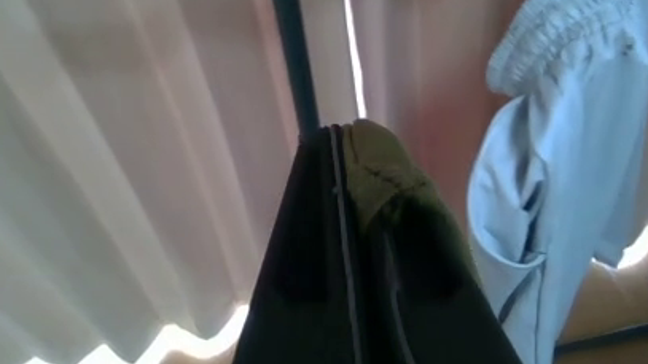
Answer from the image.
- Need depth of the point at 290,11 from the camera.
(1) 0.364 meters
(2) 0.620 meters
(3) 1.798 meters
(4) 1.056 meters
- 1
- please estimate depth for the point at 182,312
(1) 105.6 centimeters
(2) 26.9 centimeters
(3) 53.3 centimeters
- 1
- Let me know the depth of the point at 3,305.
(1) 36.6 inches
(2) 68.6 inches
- 1
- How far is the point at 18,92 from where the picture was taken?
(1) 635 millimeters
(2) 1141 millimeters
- 1
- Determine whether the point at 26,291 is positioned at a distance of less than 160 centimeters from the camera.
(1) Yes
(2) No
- 1
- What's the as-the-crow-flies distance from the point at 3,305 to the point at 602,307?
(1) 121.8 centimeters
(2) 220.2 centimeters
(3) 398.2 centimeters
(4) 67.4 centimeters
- 1
